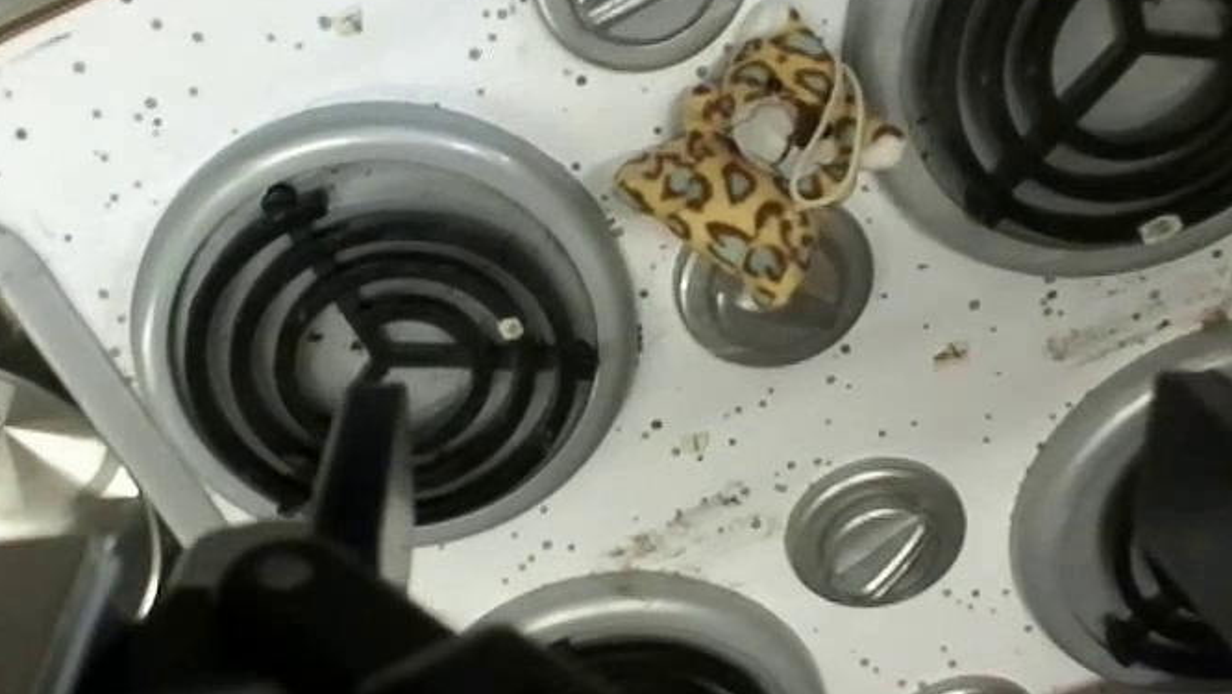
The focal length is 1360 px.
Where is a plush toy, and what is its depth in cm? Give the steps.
Position in the image: (779, 141)
Edges: (693, 247), (853, 74)
Span in pixels = √((853 - 693)² + (247 - 74)²) = 236 px
Actual span ≈ 5.8 cm
Depth = focal length · actual span / span in pixels = 1360 · 5.8 / 236 = 33.4 cm
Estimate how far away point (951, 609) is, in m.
0.44
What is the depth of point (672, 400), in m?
0.39
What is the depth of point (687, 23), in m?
0.34
